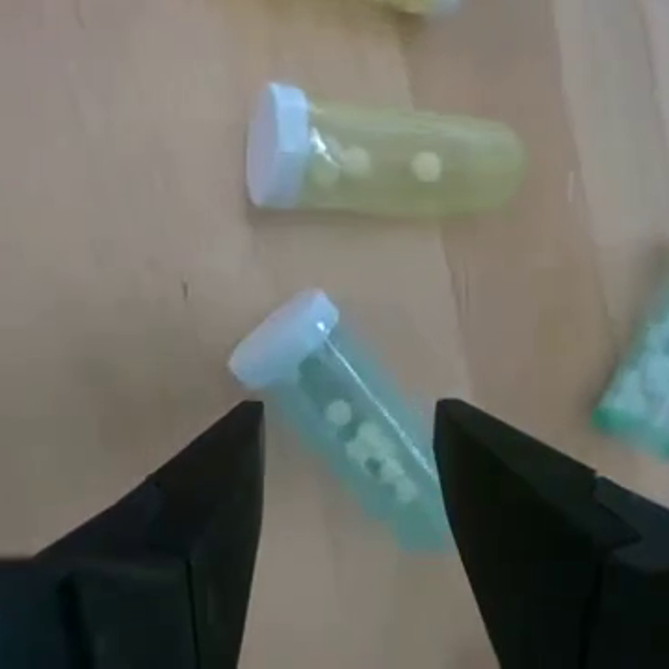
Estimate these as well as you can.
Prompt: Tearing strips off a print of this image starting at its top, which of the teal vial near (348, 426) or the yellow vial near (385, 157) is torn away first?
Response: The yellow vial.

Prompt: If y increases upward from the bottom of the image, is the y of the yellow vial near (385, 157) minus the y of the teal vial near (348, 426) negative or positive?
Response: Positive.

